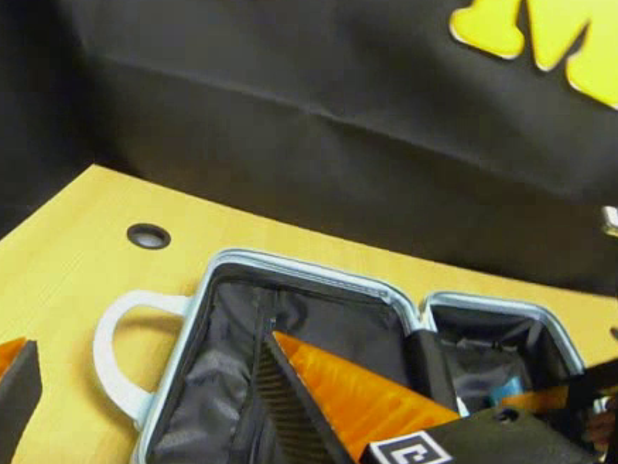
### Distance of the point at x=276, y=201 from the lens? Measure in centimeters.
Maybe 61.9cm.

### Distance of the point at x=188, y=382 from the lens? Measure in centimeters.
Maybe 28.0cm.

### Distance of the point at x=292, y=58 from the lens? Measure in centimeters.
Maybe 51.7cm.

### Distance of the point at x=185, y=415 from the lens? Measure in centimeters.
Maybe 25.9cm.

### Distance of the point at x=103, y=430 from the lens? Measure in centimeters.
Maybe 24.8cm.

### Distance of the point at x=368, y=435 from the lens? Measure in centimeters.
Maybe 10.0cm.

